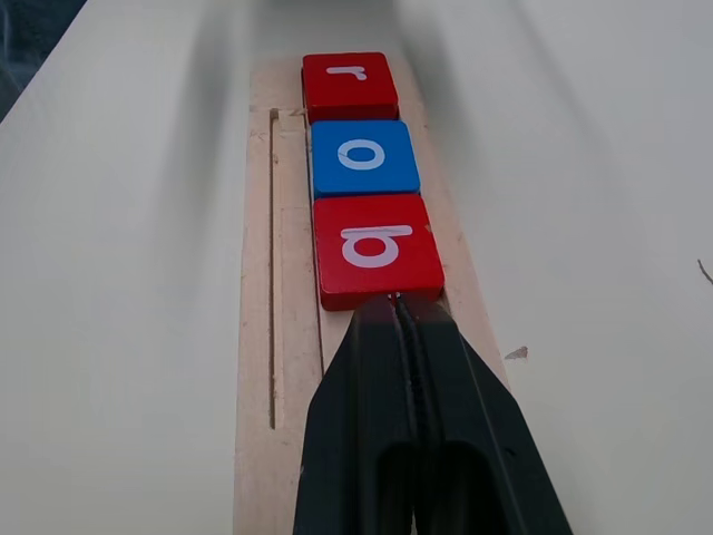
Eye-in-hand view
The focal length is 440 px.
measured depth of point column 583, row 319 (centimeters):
12.3
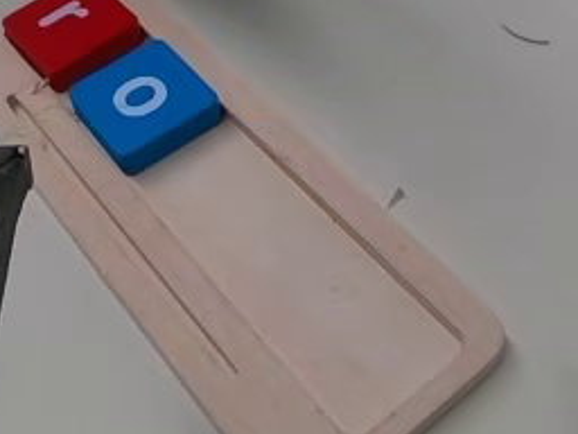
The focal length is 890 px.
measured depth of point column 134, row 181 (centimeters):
23.0
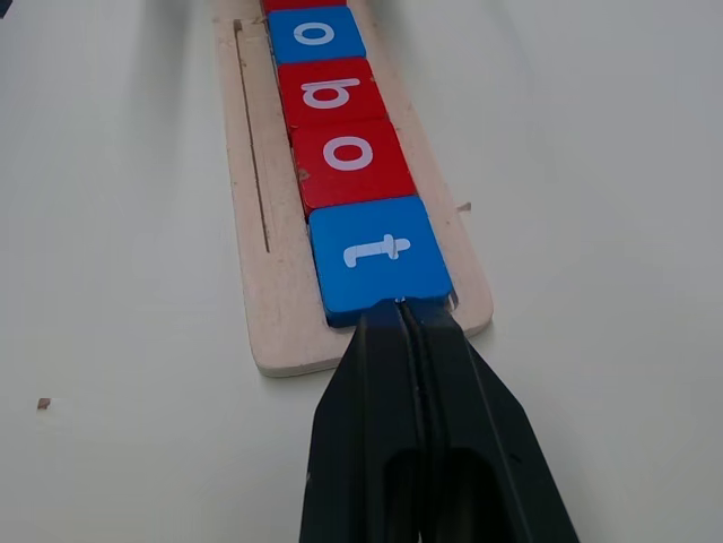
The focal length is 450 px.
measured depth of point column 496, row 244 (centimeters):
12.9
